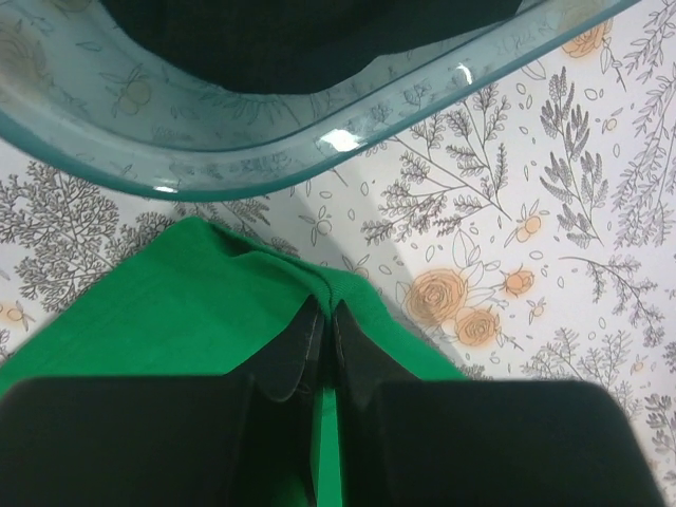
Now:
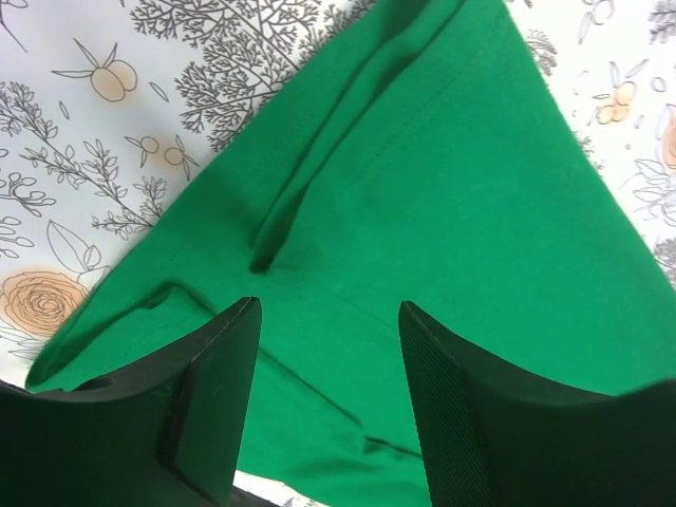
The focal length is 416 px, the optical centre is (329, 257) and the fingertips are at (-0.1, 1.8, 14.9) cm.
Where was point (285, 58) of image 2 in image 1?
[95, 254]
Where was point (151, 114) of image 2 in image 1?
out of view
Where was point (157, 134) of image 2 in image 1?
[2, 300]
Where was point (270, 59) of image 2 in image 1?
[84, 255]
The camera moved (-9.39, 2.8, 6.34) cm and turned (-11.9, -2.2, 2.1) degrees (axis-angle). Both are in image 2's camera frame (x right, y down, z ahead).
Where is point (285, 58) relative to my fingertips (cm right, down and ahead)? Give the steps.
Same point in image 1: (95, 254)
Lens distortion: small
Without the rotation = (95, 254) rotated by (11.9, 2.2, -2.1) degrees = (109, 176)
Parallax in x = 109 - 285 = -176 px
Pixels from centre = 109 - 329 = -220 px
Depth = (focal length × move right - pixels from centre × move ahead) / parallax = (416 × (-9.39) - (-220) × 6.34) / (-176) = (-3906.24 - (-1394.8)) / (-176) = -2511.44 / (-176) = 14.3 cm
Right of the camera = (x - centre x) × depth / focal length = (285 - 329) × 14.3 / 416 = -1.5 cm
Down from the camera = (y - centre y) × depth / focal length = (58 - 257) × 14.3 / 416 = -6.8 cm
From the fingertips = (right, down, depth) - fingertips = (-1.5, -6.8, 14.3) - (-0.1, 1.8, 14.9) = (-1.4, -8.6, -0.6) cm
Between the fingers? no
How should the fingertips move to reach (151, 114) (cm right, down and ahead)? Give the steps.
Same point in image 1: out of view, so can't triangulate
Depth by eye ≈ 14.3 cm
Right of the camera = (x - centre x) × depth / focal length = (151 - 329) × 14.3 / 416 = -6.1 cm
Down from the camera = (y - centre y) × depth / focal length = (114 - 257) × 14.3 / 416 = -4.9 cm
From the fingertips = (right, down, depth) - fingertips = (-6.1, -4.9, 14.3) - (-0.1, 1.8, 14.9) = (-6.0, -6.7, -0.6) cm
Between the fingers? no
